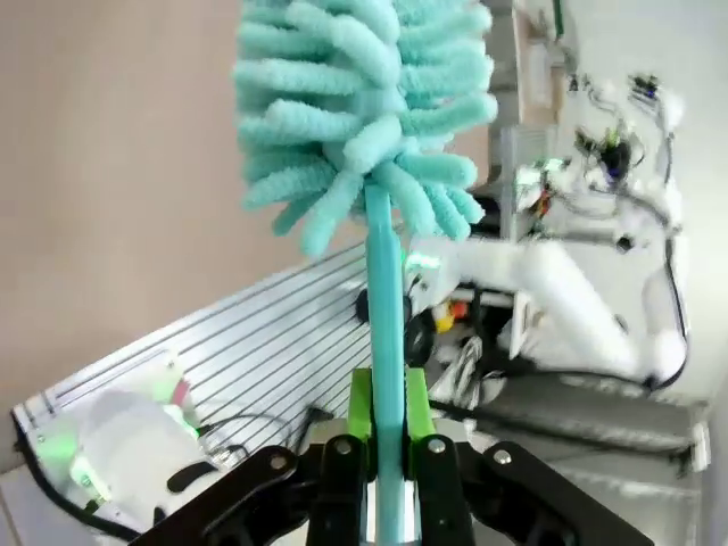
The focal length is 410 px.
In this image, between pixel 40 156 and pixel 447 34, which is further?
pixel 40 156

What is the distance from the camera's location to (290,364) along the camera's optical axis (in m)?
0.730

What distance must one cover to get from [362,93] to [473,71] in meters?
0.035

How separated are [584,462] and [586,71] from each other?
3.141 metres

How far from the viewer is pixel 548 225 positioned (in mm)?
2366

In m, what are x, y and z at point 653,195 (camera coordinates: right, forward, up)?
(0.722, 0.842, 0.211)

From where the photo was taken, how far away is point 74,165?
26.2cm

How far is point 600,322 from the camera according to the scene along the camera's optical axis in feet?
2.531

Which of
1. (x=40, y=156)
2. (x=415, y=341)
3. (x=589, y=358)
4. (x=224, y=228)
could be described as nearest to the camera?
(x=40, y=156)

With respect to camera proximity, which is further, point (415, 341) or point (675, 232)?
point (415, 341)

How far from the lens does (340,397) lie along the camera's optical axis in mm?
878

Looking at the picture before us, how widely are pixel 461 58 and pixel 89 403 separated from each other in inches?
20.54

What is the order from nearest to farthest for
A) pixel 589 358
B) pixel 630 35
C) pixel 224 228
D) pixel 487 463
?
pixel 487 463 < pixel 224 228 < pixel 589 358 < pixel 630 35

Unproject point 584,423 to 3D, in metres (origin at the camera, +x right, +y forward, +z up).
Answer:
(1.909, 3.098, -1.257)

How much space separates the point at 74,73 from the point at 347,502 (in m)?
0.352

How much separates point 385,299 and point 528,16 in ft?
7.292

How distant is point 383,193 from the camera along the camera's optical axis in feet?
0.362

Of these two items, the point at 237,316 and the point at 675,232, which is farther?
the point at 675,232

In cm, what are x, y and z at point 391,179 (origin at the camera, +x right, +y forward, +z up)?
(0.7, 10.8, 2.7)

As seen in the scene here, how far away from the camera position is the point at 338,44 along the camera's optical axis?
9.4 centimetres

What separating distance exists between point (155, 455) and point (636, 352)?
34.43 inches

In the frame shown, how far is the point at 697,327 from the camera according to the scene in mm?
2801

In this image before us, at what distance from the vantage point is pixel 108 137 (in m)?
0.283
